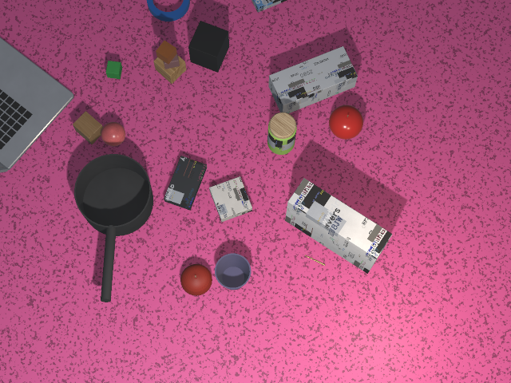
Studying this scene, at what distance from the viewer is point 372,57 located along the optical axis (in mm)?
2461

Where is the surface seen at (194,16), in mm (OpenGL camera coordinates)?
(-148, 426, -2486)

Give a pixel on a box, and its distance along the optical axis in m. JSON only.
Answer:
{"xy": [208, 46], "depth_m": 2.364}

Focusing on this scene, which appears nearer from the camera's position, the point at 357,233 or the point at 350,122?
the point at 357,233

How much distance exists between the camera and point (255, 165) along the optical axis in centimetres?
238.6

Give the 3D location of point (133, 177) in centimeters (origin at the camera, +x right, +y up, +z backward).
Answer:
(-28.2, 3.2, -237.2)

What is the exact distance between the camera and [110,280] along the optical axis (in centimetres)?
219.5

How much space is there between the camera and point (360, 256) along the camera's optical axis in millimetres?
2221

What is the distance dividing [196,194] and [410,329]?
0.574m

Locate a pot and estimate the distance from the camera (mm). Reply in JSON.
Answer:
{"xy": [113, 203], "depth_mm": 2354}

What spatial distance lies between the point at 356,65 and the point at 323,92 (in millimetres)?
134

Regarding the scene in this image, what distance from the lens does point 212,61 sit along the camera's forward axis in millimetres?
2394

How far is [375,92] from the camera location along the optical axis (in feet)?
7.994

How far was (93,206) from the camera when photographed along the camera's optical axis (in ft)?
7.718

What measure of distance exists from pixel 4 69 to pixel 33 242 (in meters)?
0.429

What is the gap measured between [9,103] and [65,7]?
27.9cm

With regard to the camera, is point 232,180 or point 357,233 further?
point 232,180

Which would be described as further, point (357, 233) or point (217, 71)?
point (217, 71)

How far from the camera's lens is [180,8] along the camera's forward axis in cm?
246.6
